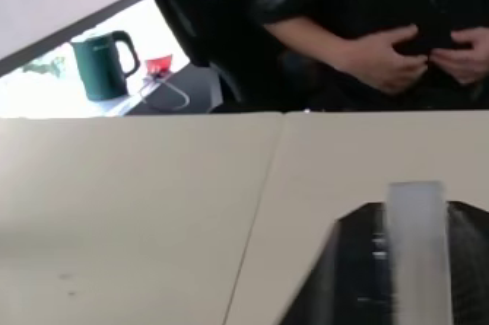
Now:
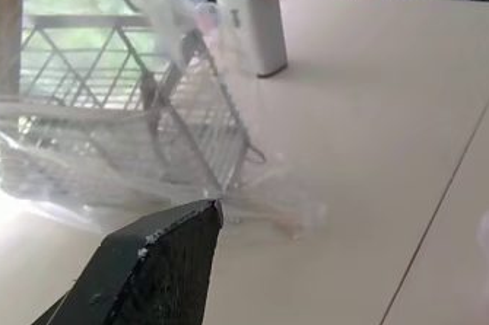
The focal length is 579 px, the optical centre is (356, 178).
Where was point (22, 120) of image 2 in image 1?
out of view
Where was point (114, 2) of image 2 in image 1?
out of view
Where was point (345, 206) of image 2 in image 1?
out of view
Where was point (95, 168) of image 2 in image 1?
out of view
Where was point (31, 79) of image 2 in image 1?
out of view
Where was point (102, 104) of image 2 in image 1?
out of view
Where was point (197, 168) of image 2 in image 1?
out of view
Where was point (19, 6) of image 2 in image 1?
out of view
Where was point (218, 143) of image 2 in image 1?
out of view
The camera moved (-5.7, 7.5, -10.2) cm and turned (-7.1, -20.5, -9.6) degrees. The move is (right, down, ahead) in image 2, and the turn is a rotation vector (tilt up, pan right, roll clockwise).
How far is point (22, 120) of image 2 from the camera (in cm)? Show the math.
In image 1: out of view, so can't triangulate
Depth by eye ≈ 35.9 cm
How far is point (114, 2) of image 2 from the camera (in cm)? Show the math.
In image 1: out of view, so can't triangulate
Depth by eye ≈ 35.6 cm
